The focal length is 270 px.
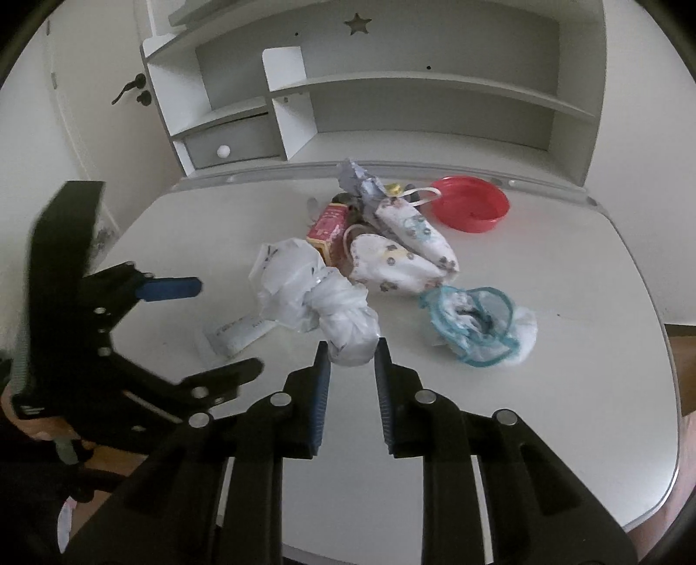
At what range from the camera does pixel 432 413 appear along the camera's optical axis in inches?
2.72

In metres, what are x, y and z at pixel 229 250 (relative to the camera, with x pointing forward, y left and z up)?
(0.263, 0.124, 0.033)

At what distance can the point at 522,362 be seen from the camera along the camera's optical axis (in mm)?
146

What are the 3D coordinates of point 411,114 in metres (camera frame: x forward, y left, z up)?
(0.413, -0.119, 0.308)

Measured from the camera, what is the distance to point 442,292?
144 mm

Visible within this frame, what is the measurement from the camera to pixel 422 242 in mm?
178

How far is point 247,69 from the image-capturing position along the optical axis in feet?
1.275

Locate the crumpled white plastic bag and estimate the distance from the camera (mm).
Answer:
(313,296), 108 mm

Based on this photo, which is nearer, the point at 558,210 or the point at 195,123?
the point at 558,210

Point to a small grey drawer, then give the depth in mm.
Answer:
[232,145], 409 mm

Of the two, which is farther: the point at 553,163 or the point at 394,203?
the point at 553,163

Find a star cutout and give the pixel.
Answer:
(358, 22)

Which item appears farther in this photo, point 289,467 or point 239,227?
point 239,227

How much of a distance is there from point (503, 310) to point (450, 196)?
0.170m

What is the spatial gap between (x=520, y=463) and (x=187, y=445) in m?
0.088

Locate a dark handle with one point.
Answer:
[140,81]

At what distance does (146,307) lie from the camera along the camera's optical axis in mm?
227

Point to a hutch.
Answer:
[426, 87]

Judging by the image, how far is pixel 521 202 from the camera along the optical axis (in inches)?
10.15

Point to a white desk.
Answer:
[565, 412]

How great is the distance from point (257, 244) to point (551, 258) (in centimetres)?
29.2

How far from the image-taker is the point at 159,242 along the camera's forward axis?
0.305 meters

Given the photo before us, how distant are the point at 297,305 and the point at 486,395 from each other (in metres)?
0.125
